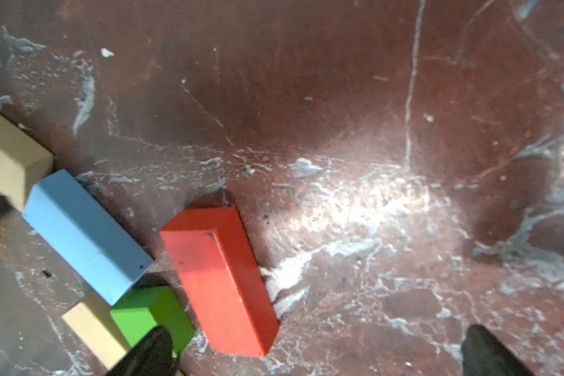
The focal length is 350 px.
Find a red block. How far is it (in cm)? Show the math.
Position in the image: (219, 280)
Edges: (193, 208), (251, 357)
Span in the image = sqrt((251 - 193)**2 + (357 - 208)**2) = 160 px
Real span ~ 6.5 cm
Depth = focal length * real span / span in the image = 350 * 6.5 / 160 = 14.2 cm
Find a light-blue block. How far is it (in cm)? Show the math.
Position in the image: (88, 234)
Edges: (35, 184), (133, 284)
Span in the image = sqrt((133 - 35)**2 + (284 - 184)**2) = 140 px
Real span ~ 6.1 cm
Depth = focal length * real span / span in the image = 350 * 6.1 / 140 = 15.2 cm
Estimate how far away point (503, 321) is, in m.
0.118
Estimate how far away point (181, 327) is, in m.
0.174
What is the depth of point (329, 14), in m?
0.099
